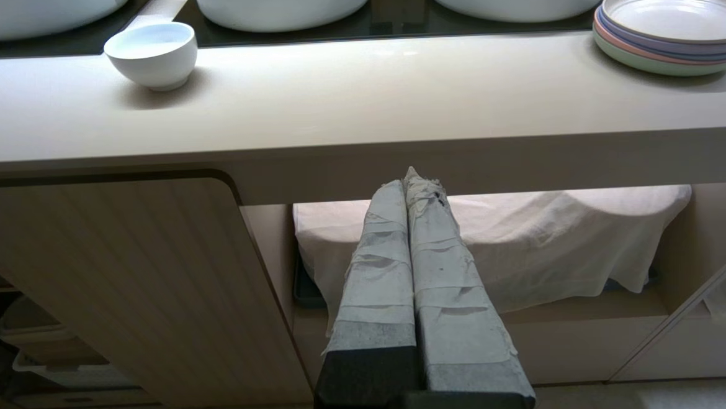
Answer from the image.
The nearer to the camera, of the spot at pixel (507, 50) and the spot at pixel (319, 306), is the spot at pixel (507, 50).
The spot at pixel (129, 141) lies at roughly forty-eight centimetres from the camera.
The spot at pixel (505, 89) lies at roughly fifty-two centimetres from the camera.
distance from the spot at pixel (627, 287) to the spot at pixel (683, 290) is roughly thirteen centimetres
